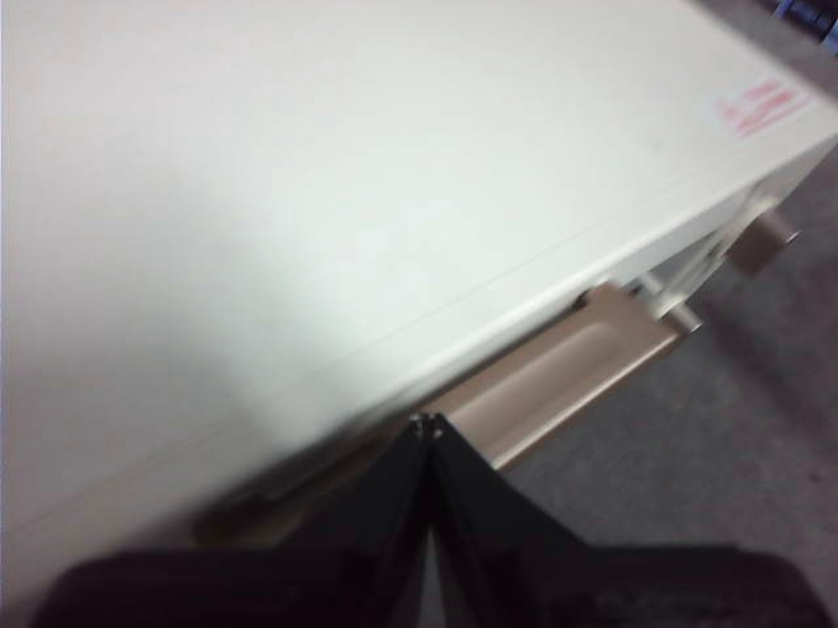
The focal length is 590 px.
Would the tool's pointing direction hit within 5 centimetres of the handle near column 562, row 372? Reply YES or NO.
YES.
